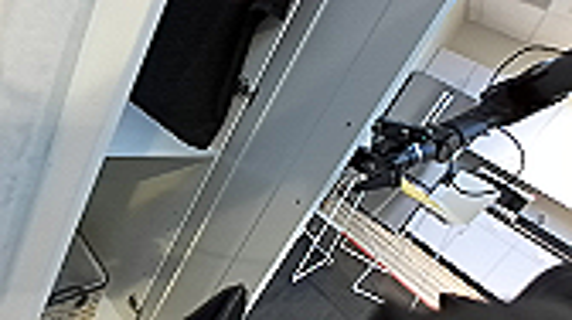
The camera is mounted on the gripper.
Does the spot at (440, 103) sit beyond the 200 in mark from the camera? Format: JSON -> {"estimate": false}
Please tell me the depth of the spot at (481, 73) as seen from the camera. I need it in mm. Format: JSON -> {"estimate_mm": 3132}
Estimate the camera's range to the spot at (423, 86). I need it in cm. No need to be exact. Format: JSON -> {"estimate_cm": 329}
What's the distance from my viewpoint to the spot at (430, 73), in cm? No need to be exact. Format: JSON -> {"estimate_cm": 335}
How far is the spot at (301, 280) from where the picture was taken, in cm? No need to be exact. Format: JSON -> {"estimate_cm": 185}
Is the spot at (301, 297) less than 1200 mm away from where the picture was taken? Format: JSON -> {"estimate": false}
